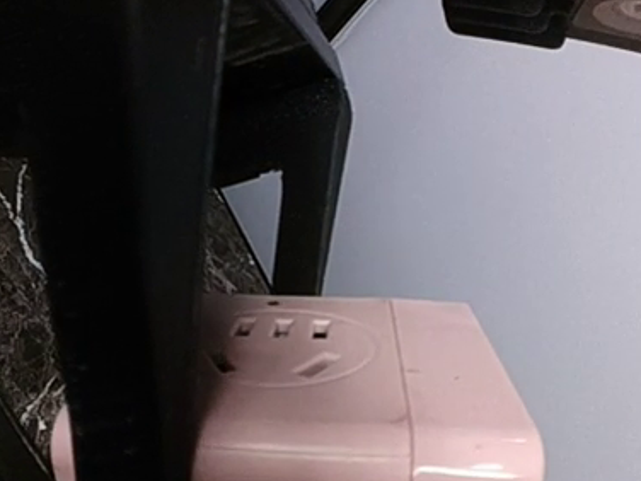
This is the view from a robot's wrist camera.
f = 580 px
1. What's the distance from my viewpoint to point (31, 43)?
Options: 23 mm | 38 mm | 14 mm | 64 mm
38 mm
2. Give me the range from the camera to point (307, 133).
Options: 31 mm | 132 mm | 63 mm
132 mm
3. Relative to the camera, is point (316, 287) nearer than point (464, 411)?
Options: No | Yes
No
